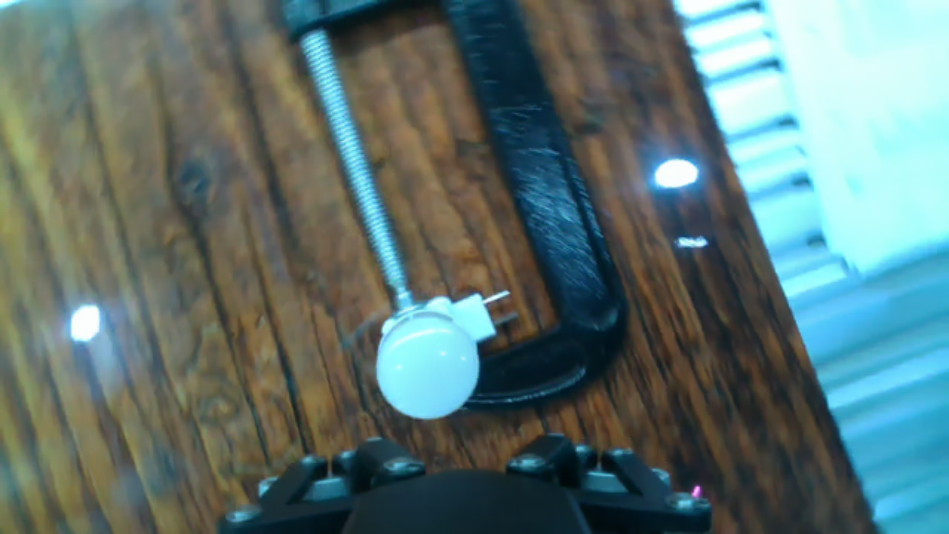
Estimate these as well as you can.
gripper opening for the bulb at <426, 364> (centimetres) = 4.7
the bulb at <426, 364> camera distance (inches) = 12.2
